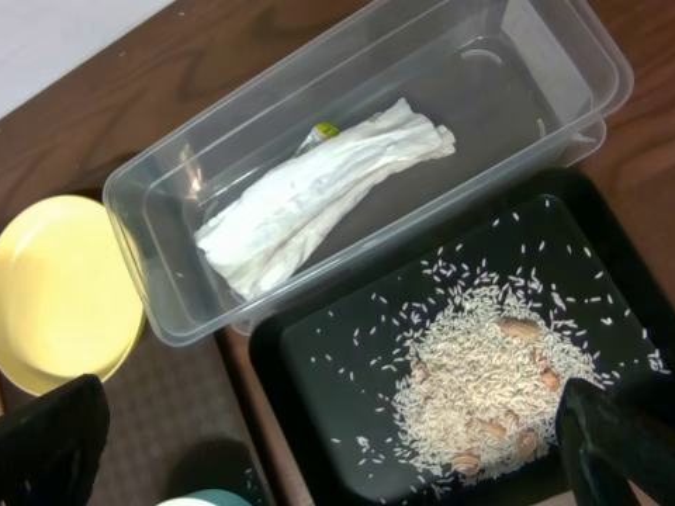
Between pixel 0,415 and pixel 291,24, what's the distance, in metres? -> 0.462
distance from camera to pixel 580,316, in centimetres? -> 32.7
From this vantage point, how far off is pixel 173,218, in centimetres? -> 36.0
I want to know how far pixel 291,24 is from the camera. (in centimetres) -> 40.5
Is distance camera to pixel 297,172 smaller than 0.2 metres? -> no
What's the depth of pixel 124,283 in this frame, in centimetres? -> 41.6
